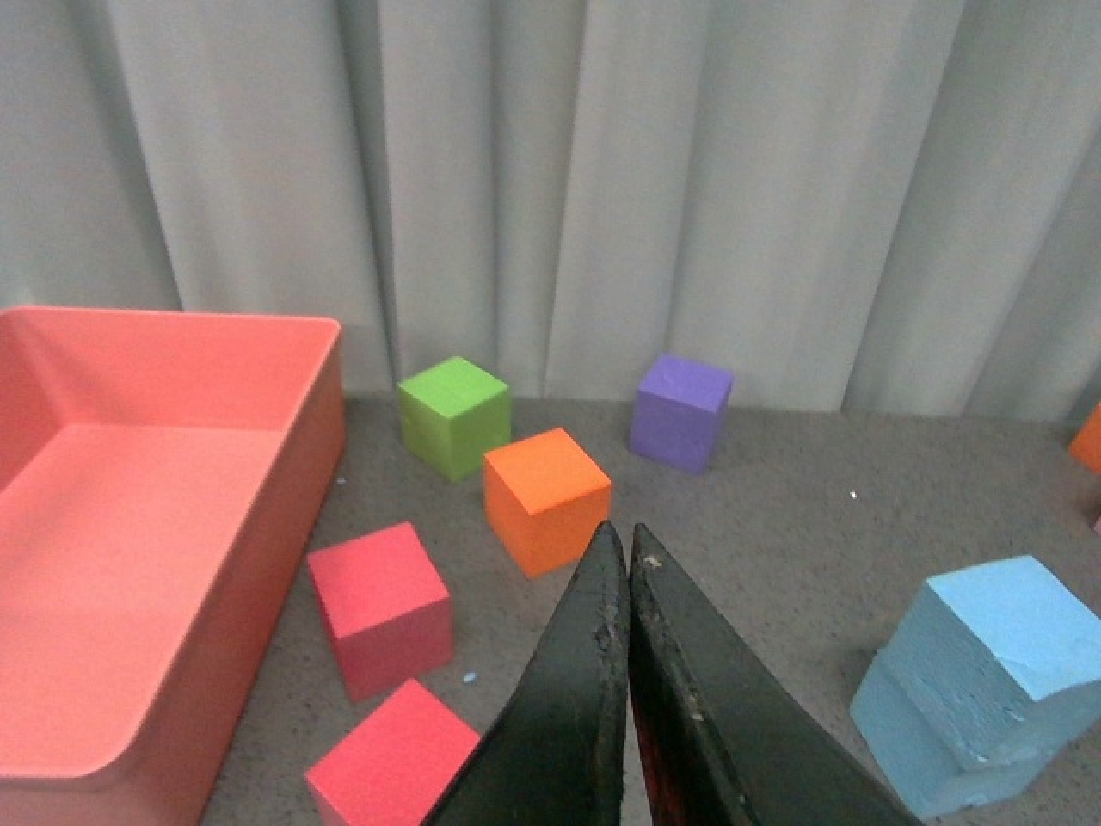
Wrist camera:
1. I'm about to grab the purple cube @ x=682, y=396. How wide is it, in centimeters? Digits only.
6.5
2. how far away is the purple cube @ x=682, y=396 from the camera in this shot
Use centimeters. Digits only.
51.2
